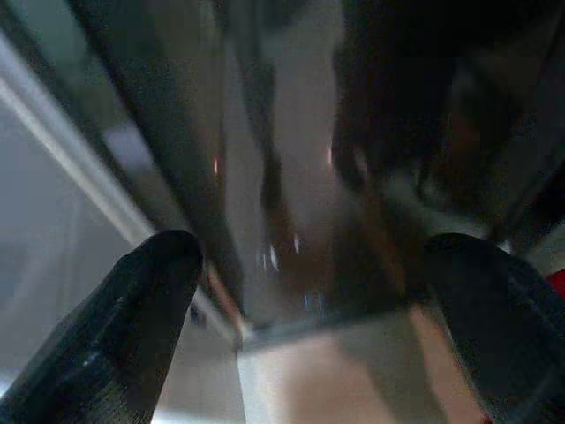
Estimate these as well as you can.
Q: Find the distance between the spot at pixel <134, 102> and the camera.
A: About 23 cm.
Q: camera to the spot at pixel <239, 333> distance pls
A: About 71 cm.
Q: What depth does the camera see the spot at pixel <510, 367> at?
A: About 7 cm.
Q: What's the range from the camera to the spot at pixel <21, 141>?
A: About 18 cm.
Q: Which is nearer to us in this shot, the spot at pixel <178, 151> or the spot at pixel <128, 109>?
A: The spot at pixel <128, 109>.
